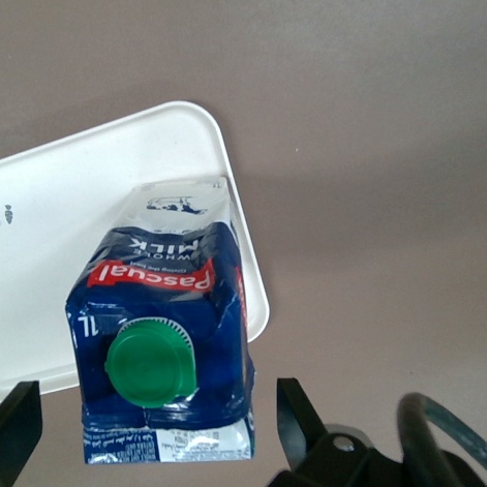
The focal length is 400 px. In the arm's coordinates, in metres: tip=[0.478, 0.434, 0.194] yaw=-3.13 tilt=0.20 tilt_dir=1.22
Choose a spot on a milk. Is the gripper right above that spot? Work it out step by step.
Milk: pixel (162, 301)
Going straight down, the gripper lands at: (159, 386)
Offset right in the picture: about 0.002 m
Offset up in the picture: about 0.038 m
Picture right, in the arm's axes = (cos(yaw), sin(yaw)) = (cos(-3.13), sin(-3.13)) = (-1.000, -0.012)
Picture up, in the arm's axes = (-sin(yaw), cos(yaw)) = (0.012, -1.000)
Move = offset right * picture right + offset up * picture up = 0.002 * (-1.000, -0.012) + 0.038 * (0.012, -1.000) = (-0.002, -0.038) m
New position = tip + move = (0.478, 0.434) + (-0.002, -0.038) = (0.476, 0.396) m
Distance to move = sqrt((-0.002)^2 + (-0.038)^2) = 0.038 m
Lined up (within 0.02 m)? 0.038 >= 0.02, so no
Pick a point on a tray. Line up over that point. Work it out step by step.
Tray: pixel (7, 291)
Going straight down, the gripper lands at: (159, 386)
Offset right in the picture: about -0.162 m
Offset up in the picture: about -0.044 m, after correcting for the viewing angle (in raw pixels, the point is above the landing spot)
Picture right, in the arm's axes = (cos(yaw), sin(yaw)) = (cos(-3.13), sin(-3.13)) = (-1.000, -0.012)
Picture up, in the arm's axes = (-sin(yaw), cos(yaw)) = (0.012, -1.000)
Move = offset right * picture right + offset up * picture up = -0.162 * (-1.000, -0.012) + (-0.044) * (0.012, -1.000) = (0.161, 0.046) m
New position = tip + move = (0.478, 0.434) + (0.161, 0.046) = (0.639, 0.480) m
Distance to move = sqrt(0.161^2 + 0.046^2) = 0.167 m
Lined up to begin with (within 0.02 m)? 0.167 >= 0.02, so no
